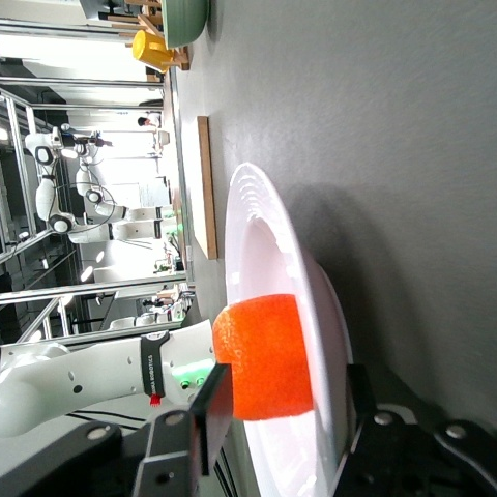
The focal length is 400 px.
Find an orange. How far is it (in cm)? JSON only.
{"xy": [267, 352], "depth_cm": 18.3}
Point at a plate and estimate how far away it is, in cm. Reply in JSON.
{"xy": [271, 260], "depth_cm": 26.4}
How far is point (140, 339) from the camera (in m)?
0.783
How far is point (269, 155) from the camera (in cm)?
30.3
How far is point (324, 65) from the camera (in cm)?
19.6
